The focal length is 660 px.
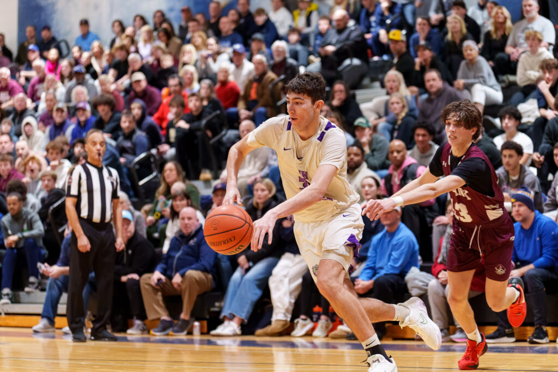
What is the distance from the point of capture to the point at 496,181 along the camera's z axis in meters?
4.80

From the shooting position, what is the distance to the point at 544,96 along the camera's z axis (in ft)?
29.5

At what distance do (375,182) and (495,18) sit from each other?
4464 millimetres

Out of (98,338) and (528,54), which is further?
(528,54)

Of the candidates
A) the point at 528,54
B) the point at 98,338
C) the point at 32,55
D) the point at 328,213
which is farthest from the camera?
the point at 32,55

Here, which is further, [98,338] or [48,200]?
[48,200]

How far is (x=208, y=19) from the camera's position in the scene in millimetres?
16797

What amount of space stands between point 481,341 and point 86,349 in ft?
12.2

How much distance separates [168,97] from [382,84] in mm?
4096

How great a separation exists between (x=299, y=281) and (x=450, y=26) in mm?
5267

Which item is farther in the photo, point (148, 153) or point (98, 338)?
point (148, 153)

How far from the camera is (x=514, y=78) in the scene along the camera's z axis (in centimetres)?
1042

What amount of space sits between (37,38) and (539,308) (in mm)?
16576

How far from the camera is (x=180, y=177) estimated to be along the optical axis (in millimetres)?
9875

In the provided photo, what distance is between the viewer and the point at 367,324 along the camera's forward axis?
4.13 metres

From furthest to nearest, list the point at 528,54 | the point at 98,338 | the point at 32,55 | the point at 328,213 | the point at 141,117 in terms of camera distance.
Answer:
the point at 32,55
the point at 141,117
the point at 528,54
the point at 98,338
the point at 328,213

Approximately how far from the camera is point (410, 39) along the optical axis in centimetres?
1207

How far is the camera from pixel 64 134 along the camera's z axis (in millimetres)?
12875

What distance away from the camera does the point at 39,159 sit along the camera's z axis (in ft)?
37.8

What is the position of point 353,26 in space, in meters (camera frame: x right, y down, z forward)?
(1.38, -2.94, 12.16)

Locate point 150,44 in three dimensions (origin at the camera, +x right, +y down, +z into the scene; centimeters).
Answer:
(-301, -330, 1544)

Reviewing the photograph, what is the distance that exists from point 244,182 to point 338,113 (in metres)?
1.77

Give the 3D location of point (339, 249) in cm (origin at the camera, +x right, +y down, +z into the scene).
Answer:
(39, 41, 429)
